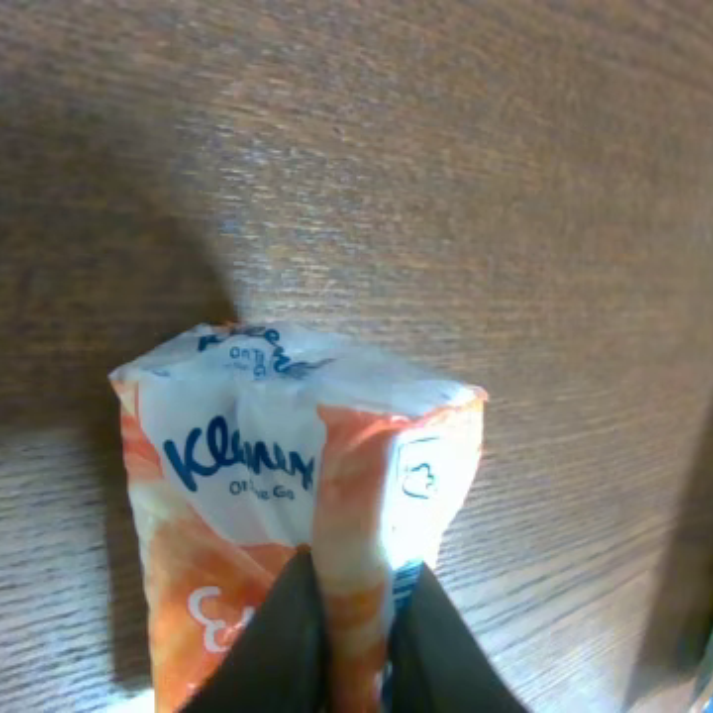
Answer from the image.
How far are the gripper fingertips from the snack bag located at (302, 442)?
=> approx 3.1 cm
